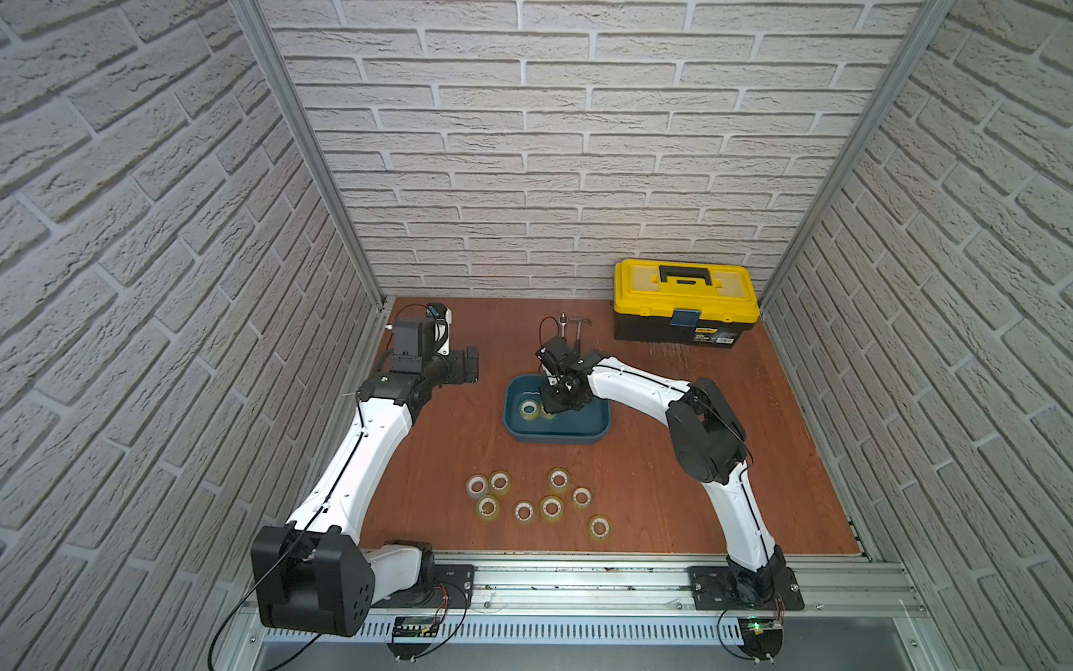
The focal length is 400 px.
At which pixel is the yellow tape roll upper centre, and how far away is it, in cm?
(559, 477), 88.5 cm
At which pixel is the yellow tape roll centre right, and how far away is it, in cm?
(582, 496), 86.3 cm
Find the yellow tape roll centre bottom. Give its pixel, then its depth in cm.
(552, 508), 84.6 cm
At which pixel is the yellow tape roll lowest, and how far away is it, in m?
(599, 526), 0.828 m
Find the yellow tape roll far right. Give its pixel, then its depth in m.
(529, 416), 0.981 m
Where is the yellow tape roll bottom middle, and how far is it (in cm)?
(523, 511), 84.7 cm
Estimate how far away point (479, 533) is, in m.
0.828
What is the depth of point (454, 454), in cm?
92.3
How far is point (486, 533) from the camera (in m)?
0.823
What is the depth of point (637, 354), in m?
1.109
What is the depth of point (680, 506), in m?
0.855
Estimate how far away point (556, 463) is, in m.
0.910
